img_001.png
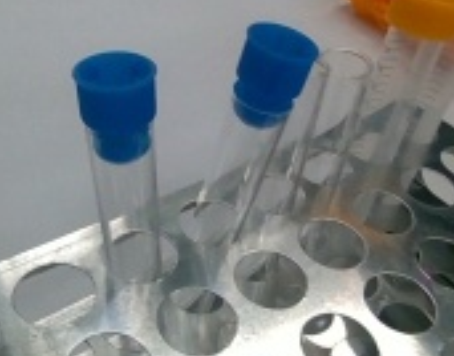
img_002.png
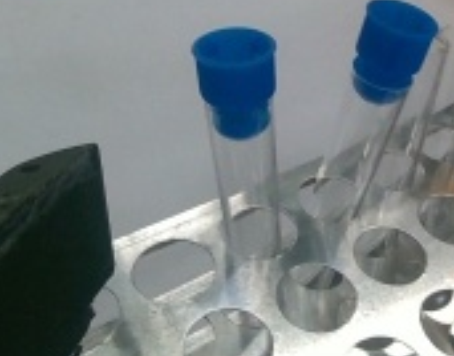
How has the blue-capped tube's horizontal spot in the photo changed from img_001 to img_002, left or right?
right

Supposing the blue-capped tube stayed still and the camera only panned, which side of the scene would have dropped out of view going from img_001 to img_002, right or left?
right

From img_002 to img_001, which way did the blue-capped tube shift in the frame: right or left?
left

